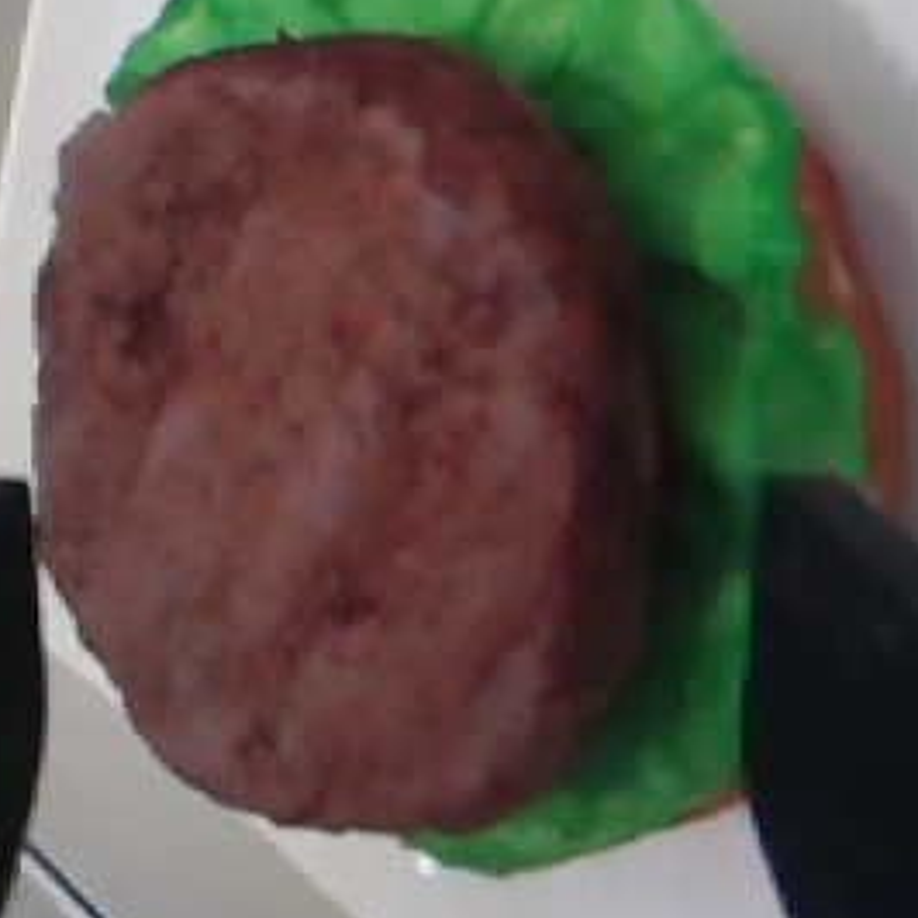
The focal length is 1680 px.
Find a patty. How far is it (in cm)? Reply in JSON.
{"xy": [343, 422], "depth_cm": 16.2}
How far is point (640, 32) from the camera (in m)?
0.177
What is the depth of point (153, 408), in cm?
17.5
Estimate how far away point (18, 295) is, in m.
0.292
